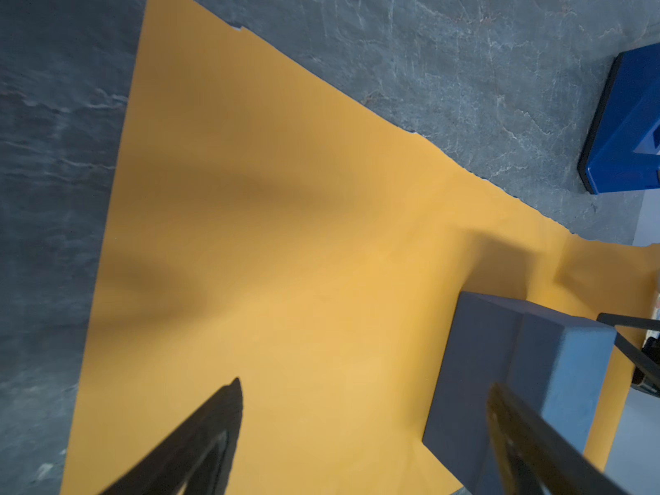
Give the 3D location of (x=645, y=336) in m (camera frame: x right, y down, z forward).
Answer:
(0.376, 0.100, 0.295)

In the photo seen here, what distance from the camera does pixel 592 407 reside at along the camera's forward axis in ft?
0.694

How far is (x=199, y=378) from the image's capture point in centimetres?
13.4

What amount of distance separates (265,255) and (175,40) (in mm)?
85

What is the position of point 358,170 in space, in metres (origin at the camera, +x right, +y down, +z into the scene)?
(0.017, -0.040, 0.154)

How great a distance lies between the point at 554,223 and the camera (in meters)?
0.290

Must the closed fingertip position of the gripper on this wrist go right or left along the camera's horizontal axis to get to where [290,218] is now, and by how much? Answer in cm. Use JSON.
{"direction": "left", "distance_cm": 2.8}

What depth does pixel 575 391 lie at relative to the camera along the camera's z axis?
184mm

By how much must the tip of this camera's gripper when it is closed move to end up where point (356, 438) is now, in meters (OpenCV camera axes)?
(0.010, 0.071, 0.095)

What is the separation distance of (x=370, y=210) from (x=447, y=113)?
0.087 metres

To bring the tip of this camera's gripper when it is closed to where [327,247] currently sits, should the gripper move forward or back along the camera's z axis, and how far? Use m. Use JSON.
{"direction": "forward", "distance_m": 0.059}

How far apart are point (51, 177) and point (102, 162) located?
0.014 meters

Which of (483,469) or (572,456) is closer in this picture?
(572,456)

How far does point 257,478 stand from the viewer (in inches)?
6.20

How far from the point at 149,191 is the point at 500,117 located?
24.0 cm

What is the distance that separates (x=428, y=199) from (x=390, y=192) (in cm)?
3.5

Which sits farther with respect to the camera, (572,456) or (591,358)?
(591,358)

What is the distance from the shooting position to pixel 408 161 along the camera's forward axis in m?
0.171

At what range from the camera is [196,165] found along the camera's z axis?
0.387 ft

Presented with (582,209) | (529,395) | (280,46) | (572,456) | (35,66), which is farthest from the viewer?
(582,209)

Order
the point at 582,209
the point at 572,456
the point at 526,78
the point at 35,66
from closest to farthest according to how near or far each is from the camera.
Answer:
the point at 572,456, the point at 35,66, the point at 526,78, the point at 582,209

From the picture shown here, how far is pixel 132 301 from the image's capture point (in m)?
0.116

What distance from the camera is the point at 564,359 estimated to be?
164 millimetres

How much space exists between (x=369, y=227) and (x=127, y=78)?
12.0cm

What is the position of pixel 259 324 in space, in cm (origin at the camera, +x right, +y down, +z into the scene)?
(-3.4, 3.6, 14.3)

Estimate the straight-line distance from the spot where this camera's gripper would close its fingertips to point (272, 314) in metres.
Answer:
0.065

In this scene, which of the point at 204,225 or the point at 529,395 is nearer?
the point at 204,225
